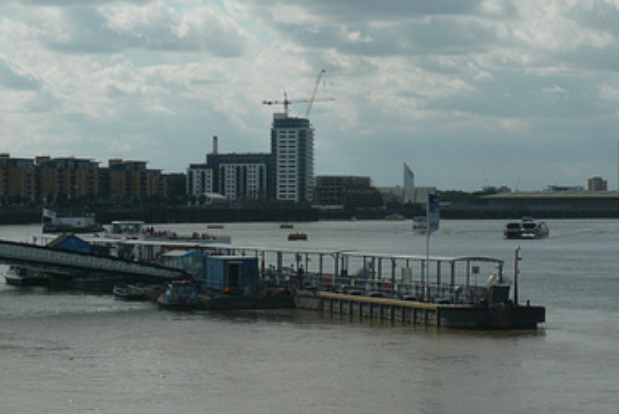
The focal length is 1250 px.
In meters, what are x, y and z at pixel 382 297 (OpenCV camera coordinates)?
(4.27, 5.32, 73.37)

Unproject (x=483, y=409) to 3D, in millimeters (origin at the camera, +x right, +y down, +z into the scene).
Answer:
(5806, 6767, 41795)

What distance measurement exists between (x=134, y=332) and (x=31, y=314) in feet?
43.7

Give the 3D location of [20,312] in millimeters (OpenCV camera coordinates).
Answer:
(-18072, 6593, 78913)

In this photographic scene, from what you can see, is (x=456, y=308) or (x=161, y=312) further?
(x=161, y=312)

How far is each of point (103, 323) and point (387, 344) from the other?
1944 centimetres

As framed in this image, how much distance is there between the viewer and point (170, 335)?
213ft

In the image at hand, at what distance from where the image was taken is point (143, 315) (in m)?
76.7

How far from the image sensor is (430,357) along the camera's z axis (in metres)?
55.4

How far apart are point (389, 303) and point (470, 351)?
13.8m

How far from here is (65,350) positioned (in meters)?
58.1

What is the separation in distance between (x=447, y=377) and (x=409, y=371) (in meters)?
2.01

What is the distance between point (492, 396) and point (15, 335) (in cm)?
2902

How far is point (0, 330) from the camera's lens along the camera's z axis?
66.5 m

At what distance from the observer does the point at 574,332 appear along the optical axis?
6727 centimetres

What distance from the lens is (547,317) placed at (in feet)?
247

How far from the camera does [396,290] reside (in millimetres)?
74658

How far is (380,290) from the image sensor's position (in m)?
75.2

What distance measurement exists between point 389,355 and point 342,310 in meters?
19.9
